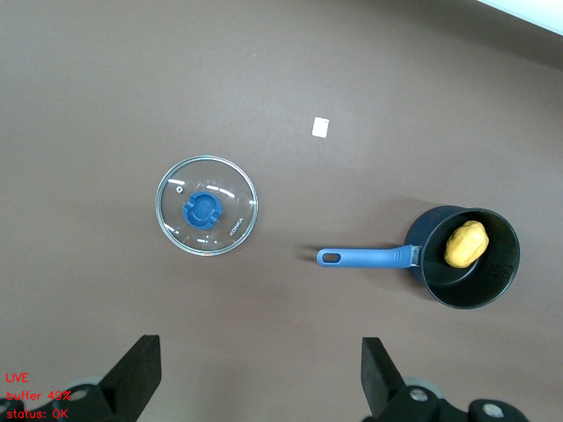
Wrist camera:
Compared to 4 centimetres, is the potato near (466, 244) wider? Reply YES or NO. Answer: YES.
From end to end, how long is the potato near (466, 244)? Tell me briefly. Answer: Approximately 8.6 centimetres.
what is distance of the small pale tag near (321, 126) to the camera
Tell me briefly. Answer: Depth: 57.8 centimetres.
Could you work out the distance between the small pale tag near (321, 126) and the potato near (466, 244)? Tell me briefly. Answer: Roughly 31.7 centimetres in a straight line.
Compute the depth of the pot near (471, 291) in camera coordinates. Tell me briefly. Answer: Around 60.0 centimetres.
